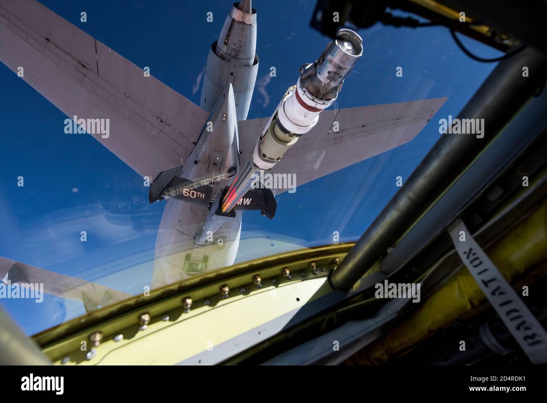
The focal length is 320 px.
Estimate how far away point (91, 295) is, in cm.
119.5
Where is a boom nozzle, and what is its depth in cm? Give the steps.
Pixel: (297, 110)
Endpoints: (220, 212), (357, 34)
Size in pixels = √((357 - 220)² + (212 - 34)²) = 225 px
Real size ≈ 90.9 cm
Distance from the camera = focal length · real size / size in pixels = 320 · 90.9 / 225 = 129.3 cm
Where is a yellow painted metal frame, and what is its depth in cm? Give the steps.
Pixel: (200, 315)
Endpoints: (49, 357), (351, 245)
Size in pixels = √((351 - 49)² + (357 - 245)²) = 322 px
Real size ≈ 86.6 cm
Distance from the camera = focal length · real size / size in pixels = 320 · 86.6 / 322 = 86.1 cm
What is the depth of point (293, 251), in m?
1.07
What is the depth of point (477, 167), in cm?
80.3
